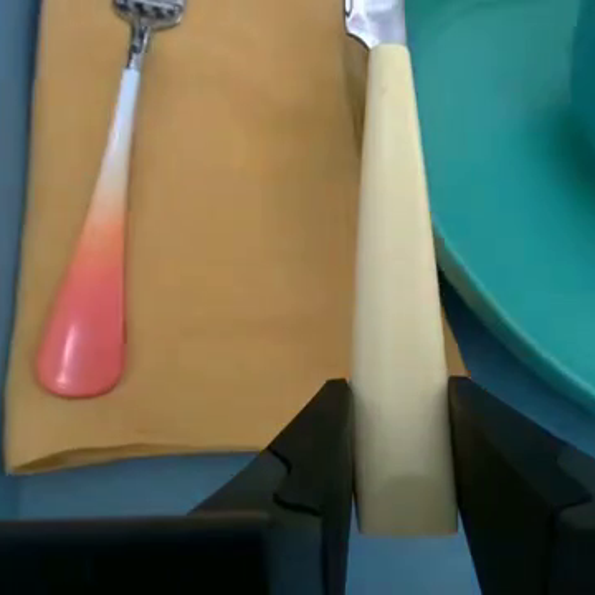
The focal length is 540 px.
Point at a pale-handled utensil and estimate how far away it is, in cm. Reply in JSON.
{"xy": [407, 493], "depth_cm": 9.1}
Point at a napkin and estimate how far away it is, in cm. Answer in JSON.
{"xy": [242, 228], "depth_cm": 17.4}
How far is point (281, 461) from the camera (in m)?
0.07
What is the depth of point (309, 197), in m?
0.18
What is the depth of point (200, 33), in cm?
20.3
